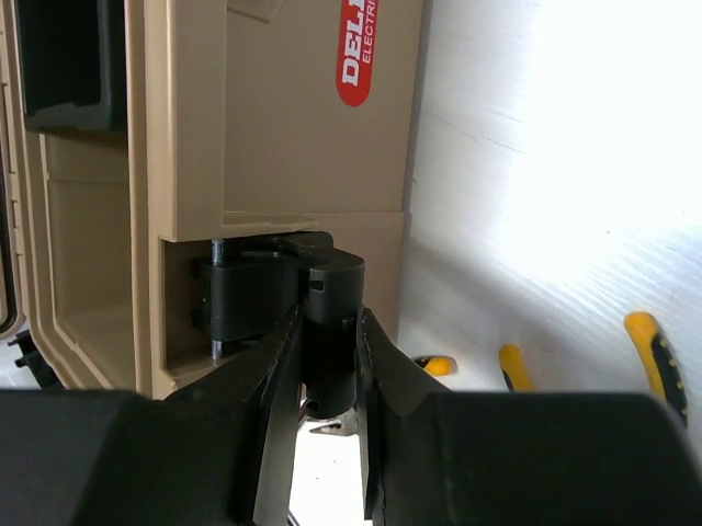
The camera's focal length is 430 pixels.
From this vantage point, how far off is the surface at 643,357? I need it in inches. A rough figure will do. 7 in
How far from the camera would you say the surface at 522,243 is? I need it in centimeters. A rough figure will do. 23 cm
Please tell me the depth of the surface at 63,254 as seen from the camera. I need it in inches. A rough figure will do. 13 in
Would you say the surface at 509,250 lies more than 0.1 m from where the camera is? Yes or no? yes
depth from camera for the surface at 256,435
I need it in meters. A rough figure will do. 0.07 m
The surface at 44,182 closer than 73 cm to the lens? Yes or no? yes
